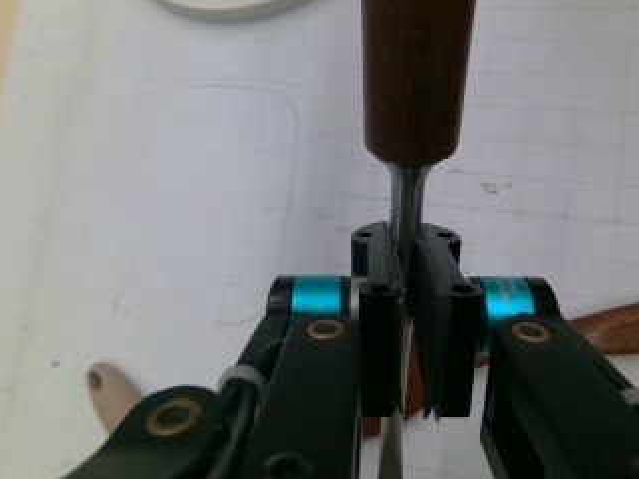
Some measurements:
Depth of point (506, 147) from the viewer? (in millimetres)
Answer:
227 mm.
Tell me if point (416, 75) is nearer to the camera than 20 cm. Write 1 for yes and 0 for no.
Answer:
1
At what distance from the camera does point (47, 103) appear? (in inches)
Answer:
I'd say 12 in.
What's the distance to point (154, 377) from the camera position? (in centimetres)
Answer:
27 cm.
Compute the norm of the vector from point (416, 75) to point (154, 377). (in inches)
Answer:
approx 10 in
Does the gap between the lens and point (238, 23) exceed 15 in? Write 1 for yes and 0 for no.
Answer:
0
